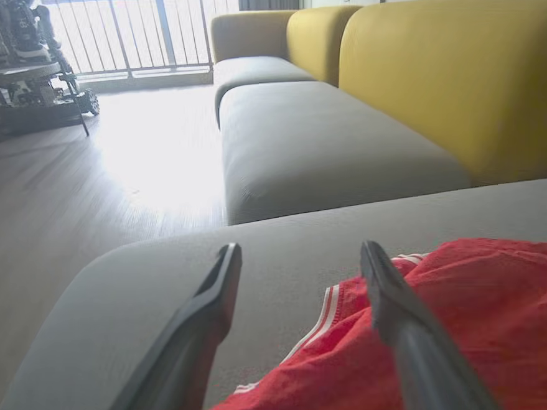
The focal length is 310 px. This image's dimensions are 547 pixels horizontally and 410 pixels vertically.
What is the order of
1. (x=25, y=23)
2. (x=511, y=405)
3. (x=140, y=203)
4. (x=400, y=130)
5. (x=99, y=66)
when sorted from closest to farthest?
1. (x=511, y=405)
2. (x=400, y=130)
3. (x=140, y=203)
4. (x=25, y=23)
5. (x=99, y=66)

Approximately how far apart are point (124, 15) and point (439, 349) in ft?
13.89

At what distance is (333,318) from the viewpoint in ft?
0.95

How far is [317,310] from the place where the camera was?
0.31 meters

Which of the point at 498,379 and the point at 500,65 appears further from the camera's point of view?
the point at 500,65

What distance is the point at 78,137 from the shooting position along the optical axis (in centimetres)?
224.6

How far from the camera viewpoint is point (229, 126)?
106.1 centimetres

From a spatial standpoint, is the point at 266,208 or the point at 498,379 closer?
the point at 498,379

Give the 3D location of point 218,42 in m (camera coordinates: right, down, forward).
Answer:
(-0.454, -1.355, 2.661)

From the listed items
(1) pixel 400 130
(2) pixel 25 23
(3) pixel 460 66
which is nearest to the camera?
(3) pixel 460 66

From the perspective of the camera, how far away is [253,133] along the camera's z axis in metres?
0.90

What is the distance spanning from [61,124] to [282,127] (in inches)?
92.40

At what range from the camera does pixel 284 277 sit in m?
0.36

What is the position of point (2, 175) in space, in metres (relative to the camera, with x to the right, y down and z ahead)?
(-1.462, -0.157, 1.729)

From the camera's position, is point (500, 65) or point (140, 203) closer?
point (500, 65)

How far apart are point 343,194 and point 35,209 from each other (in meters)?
1.40

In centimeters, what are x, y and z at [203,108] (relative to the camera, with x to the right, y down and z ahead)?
(-59.4, -83.3, 275.3)

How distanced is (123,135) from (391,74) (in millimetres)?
1832

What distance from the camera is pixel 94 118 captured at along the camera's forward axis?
8.734 ft

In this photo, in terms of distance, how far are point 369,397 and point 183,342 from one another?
0.644 ft

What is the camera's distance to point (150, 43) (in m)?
3.58

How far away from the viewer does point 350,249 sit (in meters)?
0.39

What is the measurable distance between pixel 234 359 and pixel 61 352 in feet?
0.63
